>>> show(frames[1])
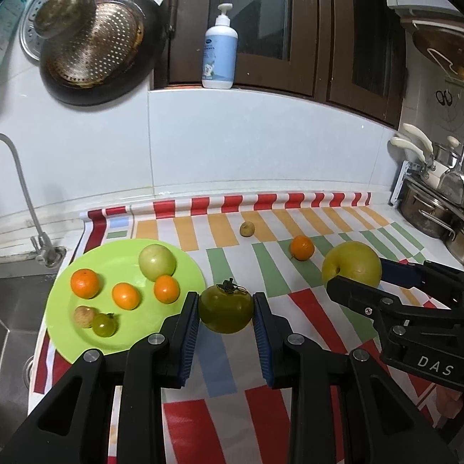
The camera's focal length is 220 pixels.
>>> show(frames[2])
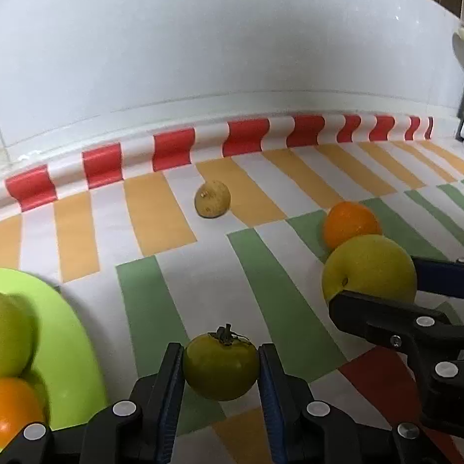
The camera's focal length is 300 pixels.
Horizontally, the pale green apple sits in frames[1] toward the left.
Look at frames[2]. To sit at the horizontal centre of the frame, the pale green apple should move left.
